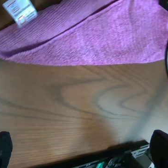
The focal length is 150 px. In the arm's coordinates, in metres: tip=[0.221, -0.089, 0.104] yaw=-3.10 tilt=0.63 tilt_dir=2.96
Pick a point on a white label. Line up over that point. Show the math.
White label: pixel (19, 11)
Where the gripper would land: (19, 67)
Offset right in the image ≈ 0.006 m
Offset up in the image ≈ 0.061 m
Image right, in the arm's axes = (cos(yaw), sin(yaw)) = (cos(-3.10), sin(-3.10)) = (-0.999, -0.042)
Image up, in the arm's axes = (-sin(yaw), cos(yaw)) = (0.042, -0.999)
Move = offset right · image right + offset up · image up = 0.006 · (-0.999, -0.042) + 0.061 · (0.042, -0.999) = (-0.003, -0.061) m
Goal = tip + move = (0.221, -0.089) + (-0.003, -0.061) = (0.218, -0.150) m
Distance to move = √((-0.003)² + (-0.061)²) = 0.061 m
Lined up before the move (within 0.02 m)? 0.061 ≥ 0.02, so no
